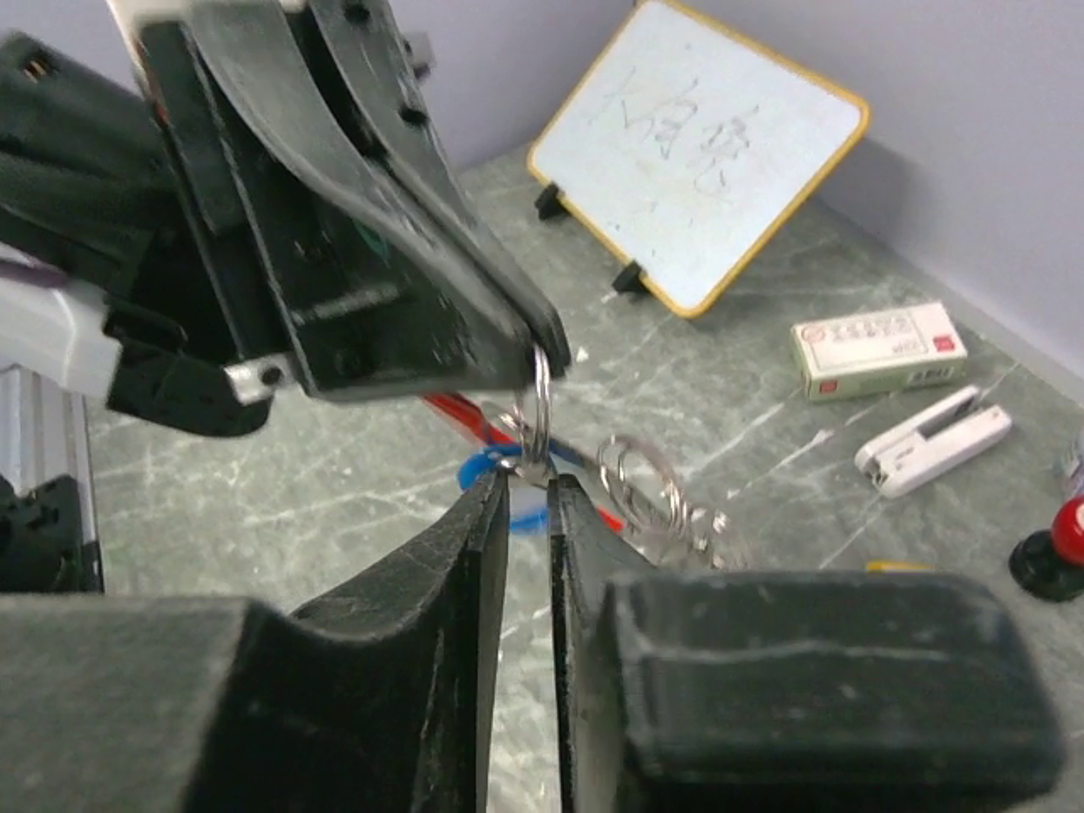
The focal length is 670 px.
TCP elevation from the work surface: 32 cm.
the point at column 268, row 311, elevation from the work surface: 33 cm.
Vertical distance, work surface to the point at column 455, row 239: 36 cm.
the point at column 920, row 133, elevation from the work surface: 10 cm.
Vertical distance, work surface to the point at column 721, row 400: 0 cm.
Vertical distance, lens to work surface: 45 cm.
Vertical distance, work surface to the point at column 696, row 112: 10 cm.
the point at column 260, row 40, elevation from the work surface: 38 cm.
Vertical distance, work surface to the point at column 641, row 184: 6 cm.
